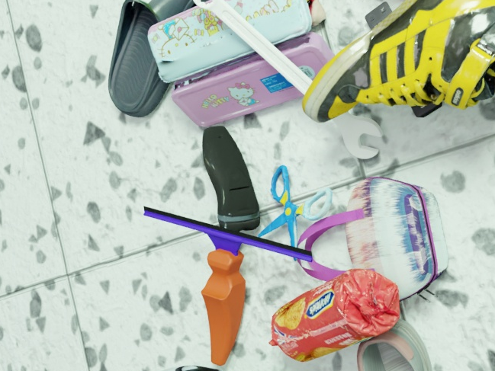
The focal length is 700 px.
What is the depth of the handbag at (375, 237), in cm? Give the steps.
Opposite edges: (297, 240), (445, 240)
Actual span parallel to the image plane ≈ 16.6 cm
Span in the image = 445 - 297 = 148 px
Depth = focal length · actual span / span in the image = 700 · 16.6 / 148 = 78.5 cm
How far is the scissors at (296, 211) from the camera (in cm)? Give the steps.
Opposite edges: (284, 165), (262, 238)
Actual span parallel to the image plane ≈ 9.0 cm
Span in the image = √((284 - 262)² + (238 - 165)²) = 76 px
Depth = focal length · actual span / span in the image = 700 · 9.0 / 76 = 82.9 cm
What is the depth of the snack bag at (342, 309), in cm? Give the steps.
Opposite edges: (270, 341), (398, 292)
Actual span parallel to the image plane ≈ 15.1 cm
Span in the image = √((398 - 270)² + (341 - 292)²) = 137 px
Depth = focal length · actual span / span in the image = 700 · 15.1 / 137 = 77.2 cm
